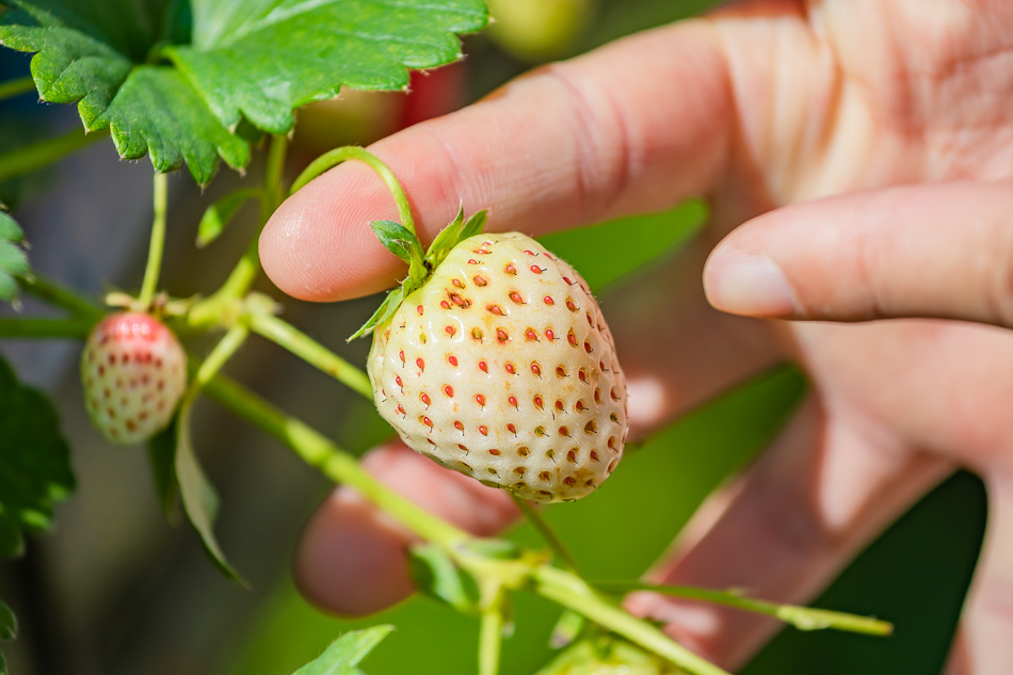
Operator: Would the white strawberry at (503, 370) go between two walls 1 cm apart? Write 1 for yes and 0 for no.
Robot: 0
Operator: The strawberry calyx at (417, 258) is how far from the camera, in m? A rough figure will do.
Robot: 0.15 m
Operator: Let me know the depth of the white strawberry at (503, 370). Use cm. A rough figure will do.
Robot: 14 cm
